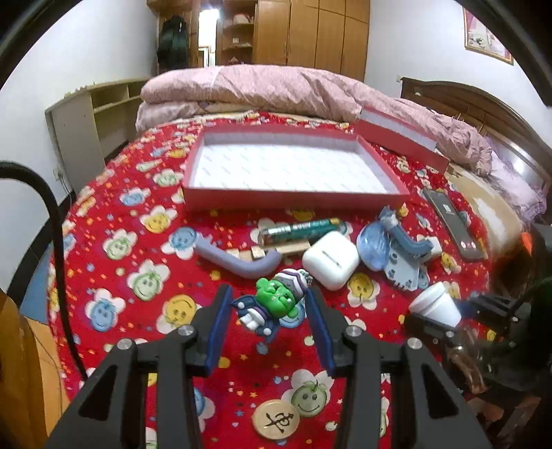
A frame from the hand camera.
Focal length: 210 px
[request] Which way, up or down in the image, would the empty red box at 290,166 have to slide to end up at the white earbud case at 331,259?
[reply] Down
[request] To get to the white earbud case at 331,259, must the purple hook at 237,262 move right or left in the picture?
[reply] Right
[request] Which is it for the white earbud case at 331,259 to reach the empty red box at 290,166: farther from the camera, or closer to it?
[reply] Farther
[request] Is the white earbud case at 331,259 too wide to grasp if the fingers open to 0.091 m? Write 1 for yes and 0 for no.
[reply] 0
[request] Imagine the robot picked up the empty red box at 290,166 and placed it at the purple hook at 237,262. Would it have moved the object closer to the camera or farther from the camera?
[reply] Closer
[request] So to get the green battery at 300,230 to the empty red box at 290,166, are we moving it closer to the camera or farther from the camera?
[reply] Farther
